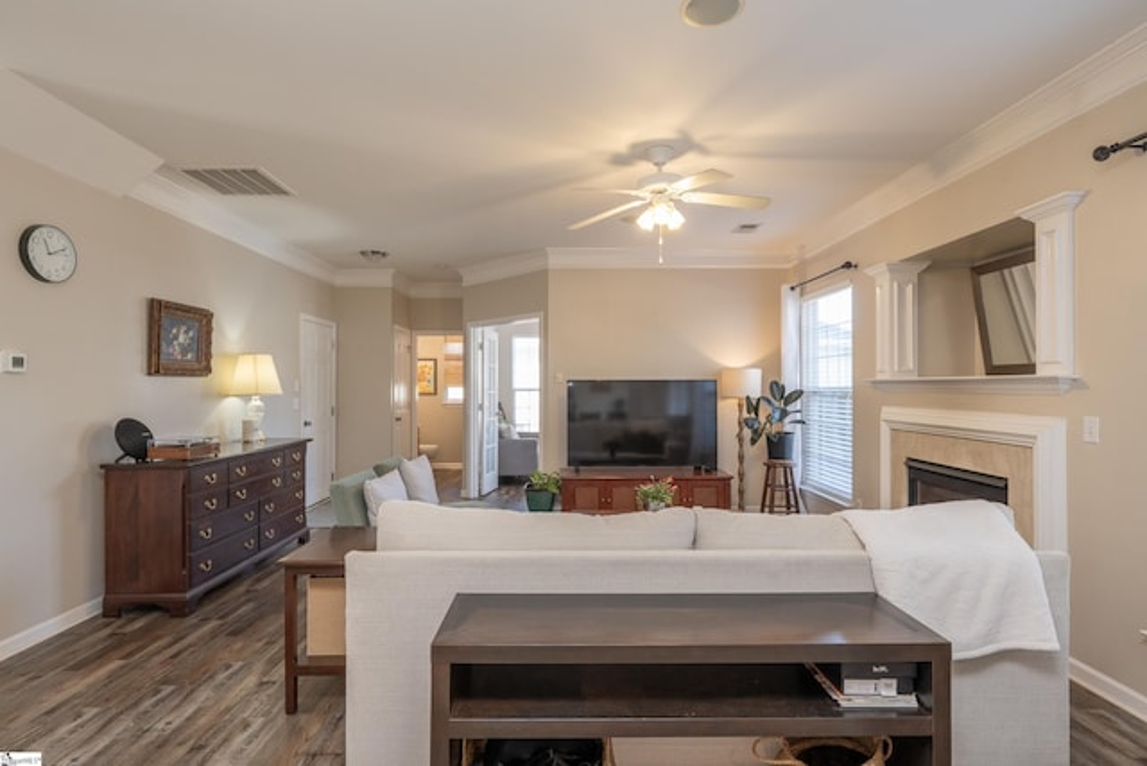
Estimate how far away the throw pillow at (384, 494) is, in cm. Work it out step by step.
Opposite edges: (365, 504), (406, 489)
Physical span ≈ 21.7 cm
Span in the image = √((406 - 365)² + (504 - 489)²) = 44 px
Focal length ≈ 600 px
Depth = focal length × physical span / span in the image = 600 × 21.7 / 44 = 295.9 cm
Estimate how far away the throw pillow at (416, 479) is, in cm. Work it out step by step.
Opposite edges: (419, 455), (431, 503)
Physical span ≈ 30.5 cm
Span in the image = √((431 - 419)² + (503 - 455)²) = 49 px
Depth = focal length × physical span / span in the image = 600 × 30.5 / 49 = 373.5 cm
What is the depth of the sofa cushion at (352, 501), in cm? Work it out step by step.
Opposite edges: (361, 470), (361, 526)
Physical span ≈ 28.0 cm
Span in the image = 526 - 470 = 56 px
Depth = focal length × physical span / span in the image = 600 × 28.0 / 56 = 300.0 cm
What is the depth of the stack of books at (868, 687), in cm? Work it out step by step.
Opposite edges: (815, 682), (917, 694)
Physical span ≈ 25.2 cm
Span in the image = √((917 - 815)² + (694 - 682)²) = 103 px
Depth = focal length × physical span / span in the image = 600 × 25.2 / 103 = 146.8 cm
